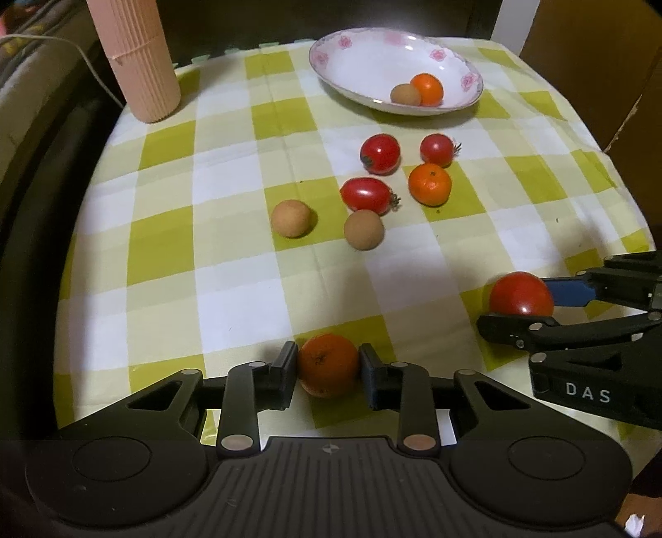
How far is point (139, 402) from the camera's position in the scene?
72mm

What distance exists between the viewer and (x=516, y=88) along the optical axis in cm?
29.4

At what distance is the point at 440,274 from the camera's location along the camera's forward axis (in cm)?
20.0

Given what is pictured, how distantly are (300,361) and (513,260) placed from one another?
0.573 feet

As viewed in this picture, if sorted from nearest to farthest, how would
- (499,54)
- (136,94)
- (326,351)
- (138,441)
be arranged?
1. (138,441)
2. (326,351)
3. (136,94)
4. (499,54)

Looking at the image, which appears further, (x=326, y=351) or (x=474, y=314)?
(x=474, y=314)

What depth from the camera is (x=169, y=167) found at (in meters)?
0.23

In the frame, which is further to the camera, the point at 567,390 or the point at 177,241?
the point at 177,241

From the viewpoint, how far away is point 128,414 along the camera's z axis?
0.06 metres

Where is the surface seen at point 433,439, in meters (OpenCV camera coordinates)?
(0.024, 0.036, 0.061)

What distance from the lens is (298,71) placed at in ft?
0.95

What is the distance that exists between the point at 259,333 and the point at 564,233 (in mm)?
266

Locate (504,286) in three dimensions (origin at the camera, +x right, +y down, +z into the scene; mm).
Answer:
(105, 4, 164)

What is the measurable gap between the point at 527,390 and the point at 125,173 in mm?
366

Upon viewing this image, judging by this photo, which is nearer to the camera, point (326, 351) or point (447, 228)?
point (326, 351)

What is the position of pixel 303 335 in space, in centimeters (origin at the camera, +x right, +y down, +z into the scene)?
(-1.6, 3.2, 18.0)

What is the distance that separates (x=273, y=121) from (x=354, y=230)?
5.75 inches

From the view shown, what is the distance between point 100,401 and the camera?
0.15m

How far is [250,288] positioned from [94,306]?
0.12 metres

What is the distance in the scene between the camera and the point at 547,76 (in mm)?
602

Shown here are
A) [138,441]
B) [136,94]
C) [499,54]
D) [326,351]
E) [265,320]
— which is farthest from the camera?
[499,54]

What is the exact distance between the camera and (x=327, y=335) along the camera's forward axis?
0.485 ft

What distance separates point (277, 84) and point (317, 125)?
0.287ft
